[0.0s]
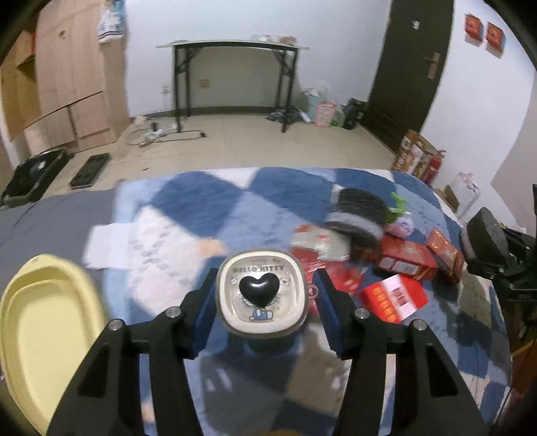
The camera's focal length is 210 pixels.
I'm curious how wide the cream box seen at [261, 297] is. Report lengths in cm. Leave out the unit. 4.0
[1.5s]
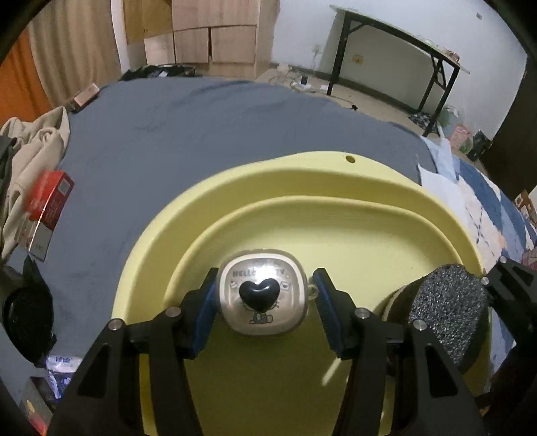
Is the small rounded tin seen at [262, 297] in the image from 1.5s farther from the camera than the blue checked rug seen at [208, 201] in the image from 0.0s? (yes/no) No.
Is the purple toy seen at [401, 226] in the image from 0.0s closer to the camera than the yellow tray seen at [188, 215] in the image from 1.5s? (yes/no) No.
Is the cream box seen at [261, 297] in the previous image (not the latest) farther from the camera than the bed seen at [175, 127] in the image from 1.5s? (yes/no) No.
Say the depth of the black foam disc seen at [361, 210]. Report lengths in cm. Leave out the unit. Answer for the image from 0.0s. 20.4
